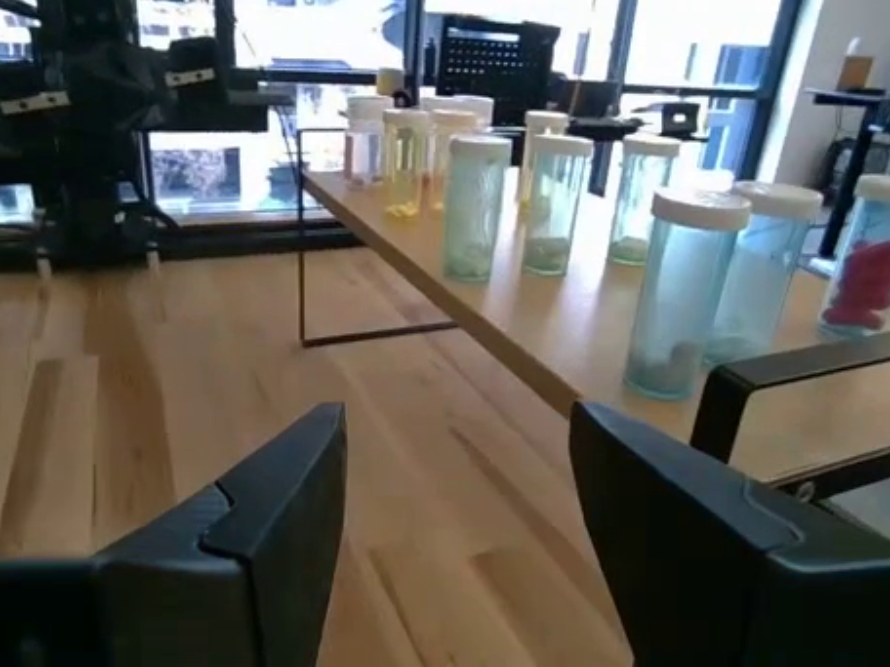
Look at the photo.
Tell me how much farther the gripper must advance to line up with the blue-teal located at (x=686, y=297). 9.1 centimeters
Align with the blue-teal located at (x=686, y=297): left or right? right
